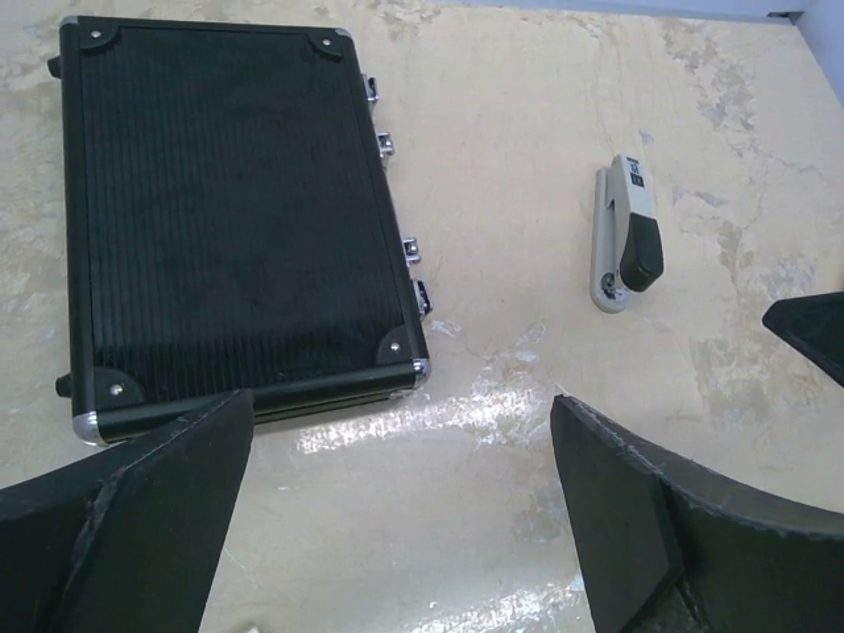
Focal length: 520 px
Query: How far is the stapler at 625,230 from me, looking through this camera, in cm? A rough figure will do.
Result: 43 centimetres.
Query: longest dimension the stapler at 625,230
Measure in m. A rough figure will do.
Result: 0.14 metres.
